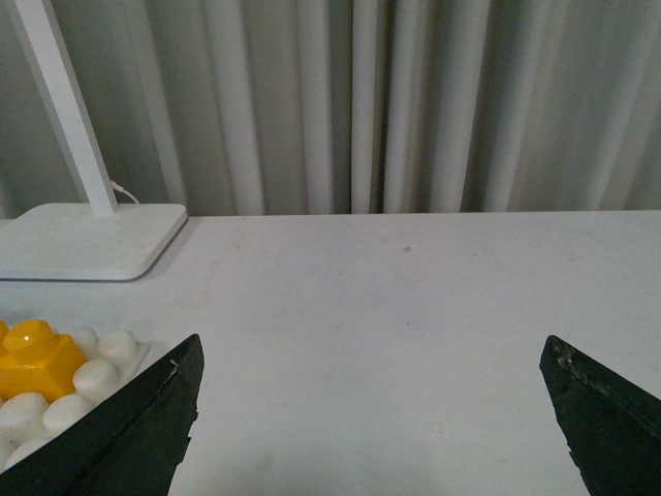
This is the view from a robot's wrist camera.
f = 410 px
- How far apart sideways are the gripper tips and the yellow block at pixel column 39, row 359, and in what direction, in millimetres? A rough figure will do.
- Measured left/right from the fingertips, the yellow block at pixel column 39, row 359 sits 191 millimeters to the left.
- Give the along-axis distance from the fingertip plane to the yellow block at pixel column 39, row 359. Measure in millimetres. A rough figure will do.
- The yellow block at pixel column 39, row 359 lies ahead of the gripper tips, along the gripper axis, by 111 millimeters.
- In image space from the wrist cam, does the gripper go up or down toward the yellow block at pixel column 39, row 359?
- For pointing at the yellow block at pixel column 39, row 359, the required shift in the wrist image is down.
